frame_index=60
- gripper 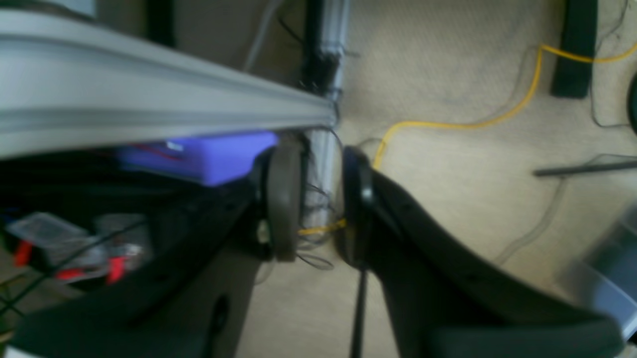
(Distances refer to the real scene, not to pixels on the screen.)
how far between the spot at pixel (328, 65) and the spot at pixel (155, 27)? 63.8 centimeters
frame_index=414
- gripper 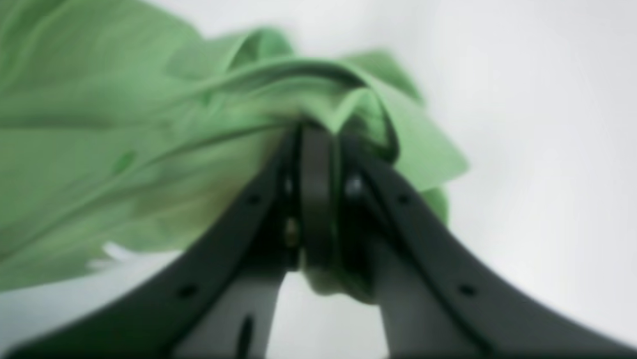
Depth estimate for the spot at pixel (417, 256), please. 6.6 centimeters
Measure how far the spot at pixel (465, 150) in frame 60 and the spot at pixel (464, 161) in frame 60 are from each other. 3.0 centimeters
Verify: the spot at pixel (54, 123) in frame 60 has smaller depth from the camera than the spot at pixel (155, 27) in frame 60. yes
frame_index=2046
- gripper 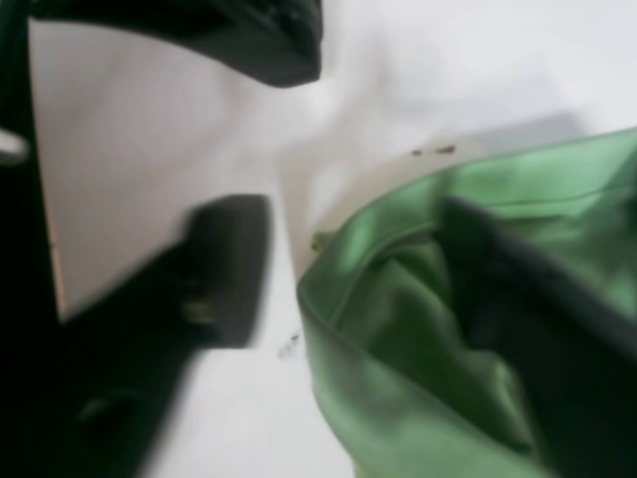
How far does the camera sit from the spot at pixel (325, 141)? 18.8 centimeters
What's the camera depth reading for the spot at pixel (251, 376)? 17.2 centimeters
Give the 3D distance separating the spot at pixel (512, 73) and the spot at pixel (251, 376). 21.0 centimeters
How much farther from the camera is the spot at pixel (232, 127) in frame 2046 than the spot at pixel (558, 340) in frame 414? 14.2 centimeters
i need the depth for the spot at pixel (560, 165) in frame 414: 23.3 centimeters
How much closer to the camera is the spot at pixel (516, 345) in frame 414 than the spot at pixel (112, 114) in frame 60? 12.3 centimeters
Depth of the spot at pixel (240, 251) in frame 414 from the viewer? 6.9 centimeters
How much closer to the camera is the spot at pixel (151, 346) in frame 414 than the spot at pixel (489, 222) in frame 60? 75.9 centimeters
